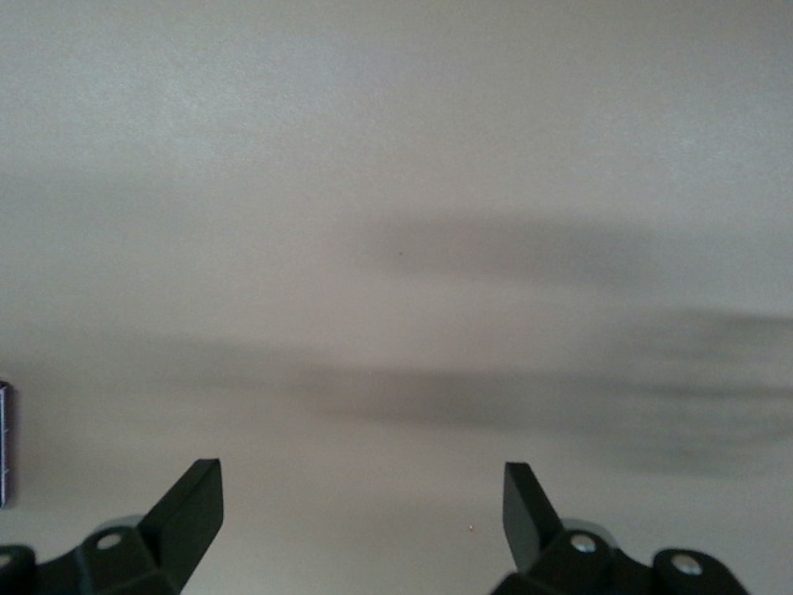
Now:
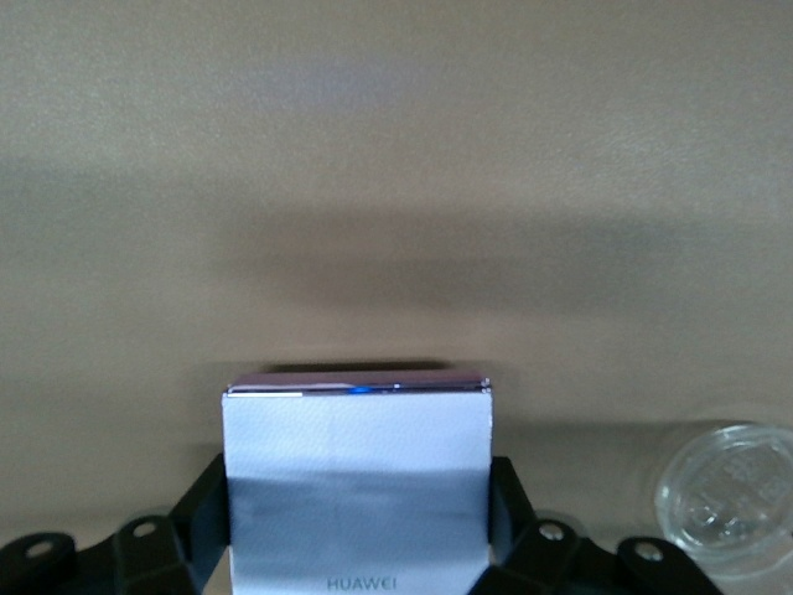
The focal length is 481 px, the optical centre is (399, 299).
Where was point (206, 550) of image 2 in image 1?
on the gripper
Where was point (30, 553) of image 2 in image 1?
on the gripper
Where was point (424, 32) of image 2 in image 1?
[705, 72]
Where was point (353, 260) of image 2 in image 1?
[645, 207]
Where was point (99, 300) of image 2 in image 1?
[496, 229]
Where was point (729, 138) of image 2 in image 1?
out of view
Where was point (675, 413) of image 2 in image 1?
out of view
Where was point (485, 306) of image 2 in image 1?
[720, 236]
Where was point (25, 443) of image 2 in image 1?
[439, 315]
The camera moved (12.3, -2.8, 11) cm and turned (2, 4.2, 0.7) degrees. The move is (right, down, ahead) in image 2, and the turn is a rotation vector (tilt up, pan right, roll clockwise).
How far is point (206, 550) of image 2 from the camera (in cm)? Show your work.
Match in image 1: it moves with the camera, so can't triangulate
Estimated depth ≈ 12.4 cm
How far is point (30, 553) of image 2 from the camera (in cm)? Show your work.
Match in image 1: it moves with the camera, so can't triangulate
Estimated depth ≈ 10.0 cm
